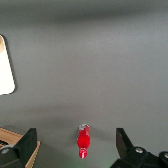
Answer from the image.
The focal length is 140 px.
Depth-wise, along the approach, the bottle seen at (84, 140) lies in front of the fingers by 33.8 cm.
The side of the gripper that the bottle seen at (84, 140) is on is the right.
